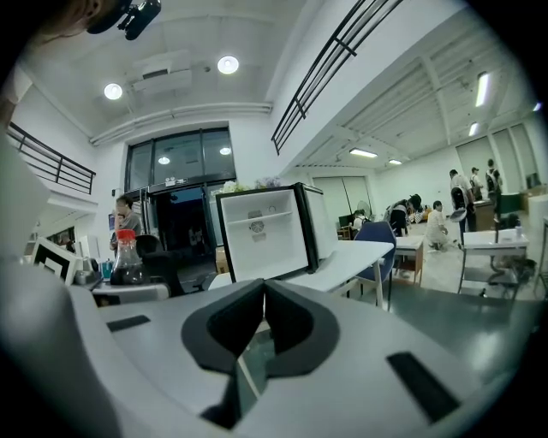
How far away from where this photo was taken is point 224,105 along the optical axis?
292.5 centimetres

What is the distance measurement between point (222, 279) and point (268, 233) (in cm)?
44.5

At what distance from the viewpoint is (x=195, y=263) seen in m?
3.055

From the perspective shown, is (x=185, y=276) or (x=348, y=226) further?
(x=348, y=226)

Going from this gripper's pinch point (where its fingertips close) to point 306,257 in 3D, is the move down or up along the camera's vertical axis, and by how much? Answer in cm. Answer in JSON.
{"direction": "down", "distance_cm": 15.2}

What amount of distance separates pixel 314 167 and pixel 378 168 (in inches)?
125.93

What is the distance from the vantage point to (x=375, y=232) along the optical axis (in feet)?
3.604

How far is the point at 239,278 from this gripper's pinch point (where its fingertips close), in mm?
525

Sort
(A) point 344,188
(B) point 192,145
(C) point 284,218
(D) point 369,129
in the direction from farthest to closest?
(A) point 344,188
(B) point 192,145
(D) point 369,129
(C) point 284,218

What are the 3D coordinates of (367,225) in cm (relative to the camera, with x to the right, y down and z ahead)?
(105.6, 7.2, 119.5)

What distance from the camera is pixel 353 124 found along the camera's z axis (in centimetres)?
197.8

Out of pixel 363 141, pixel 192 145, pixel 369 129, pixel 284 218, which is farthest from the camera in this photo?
pixel 192 145

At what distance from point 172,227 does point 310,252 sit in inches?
144.78

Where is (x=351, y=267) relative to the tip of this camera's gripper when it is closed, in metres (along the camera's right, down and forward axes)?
(0.434, 0.201, 0.478)

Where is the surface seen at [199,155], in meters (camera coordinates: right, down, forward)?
(-2.038, -1.843, 3.258)

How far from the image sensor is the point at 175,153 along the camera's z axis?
3.069 m

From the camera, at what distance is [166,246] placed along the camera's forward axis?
291.0cm

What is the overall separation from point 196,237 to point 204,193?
1173mm

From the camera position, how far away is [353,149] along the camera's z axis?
2499 mm

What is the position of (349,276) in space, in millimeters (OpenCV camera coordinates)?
(370, 268, 512)

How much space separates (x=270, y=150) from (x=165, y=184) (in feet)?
10.161

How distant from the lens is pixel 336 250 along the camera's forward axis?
0.927 m

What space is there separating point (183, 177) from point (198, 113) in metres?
2.000

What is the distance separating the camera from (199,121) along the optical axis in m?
3.007

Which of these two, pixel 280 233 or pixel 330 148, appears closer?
pixel 280 233

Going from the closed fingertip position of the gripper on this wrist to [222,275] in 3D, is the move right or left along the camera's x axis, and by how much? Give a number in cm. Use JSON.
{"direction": "left", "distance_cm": 33.8}

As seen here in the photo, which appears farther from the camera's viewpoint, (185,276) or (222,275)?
(185,276)
